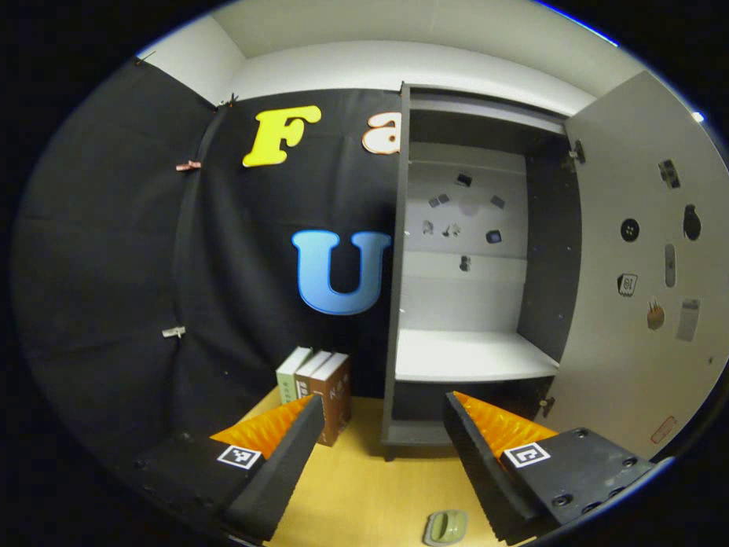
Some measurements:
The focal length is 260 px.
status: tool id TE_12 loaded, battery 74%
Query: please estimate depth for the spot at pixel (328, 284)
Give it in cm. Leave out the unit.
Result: 84.2
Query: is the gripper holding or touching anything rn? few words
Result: nothing, jaws are open
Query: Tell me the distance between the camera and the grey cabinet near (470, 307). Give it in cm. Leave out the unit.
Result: 67.7
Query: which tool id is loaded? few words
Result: TE_12
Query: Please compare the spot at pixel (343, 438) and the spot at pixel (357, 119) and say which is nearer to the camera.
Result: spot at pixel (343, 438)
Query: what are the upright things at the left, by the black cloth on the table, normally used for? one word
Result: reading
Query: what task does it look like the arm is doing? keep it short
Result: unclear, maybe reaching toward the open cabinet
